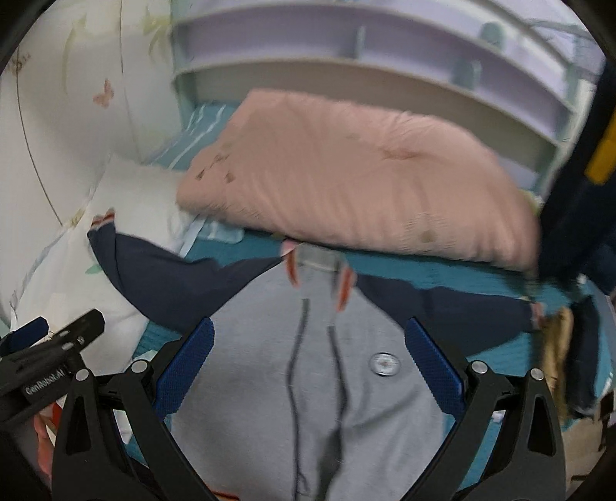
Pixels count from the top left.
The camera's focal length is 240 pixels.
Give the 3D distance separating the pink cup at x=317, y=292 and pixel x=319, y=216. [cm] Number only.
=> No pink cup visible.
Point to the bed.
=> x=442, y=278
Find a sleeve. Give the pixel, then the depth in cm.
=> x=173, y=278, 41.5 centimetres
